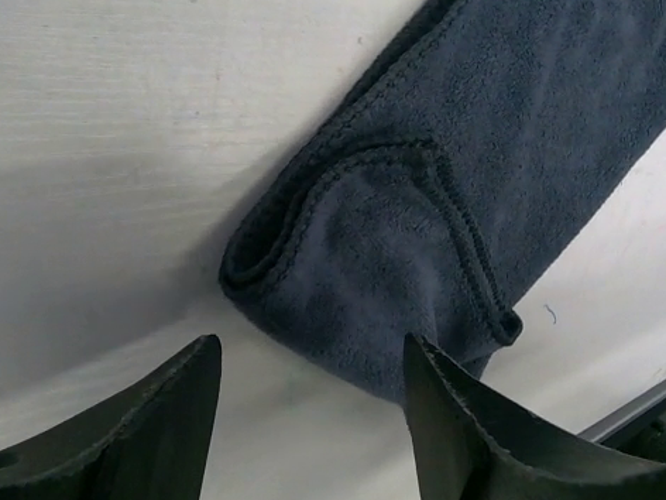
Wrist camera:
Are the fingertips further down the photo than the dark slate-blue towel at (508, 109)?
Yes.
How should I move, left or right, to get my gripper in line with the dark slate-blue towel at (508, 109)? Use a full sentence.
From the hand's current position, the dark slate-blue towel at (508, 109) is to the right.
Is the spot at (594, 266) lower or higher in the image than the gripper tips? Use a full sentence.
The spot at (594, 266) is higher in the image.
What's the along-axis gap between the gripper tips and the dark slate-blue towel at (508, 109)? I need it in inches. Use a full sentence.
Depth-wise, along the approach, the dark slate-blue towel at (508, 109) lies in front of the fingers by 3.5 in.
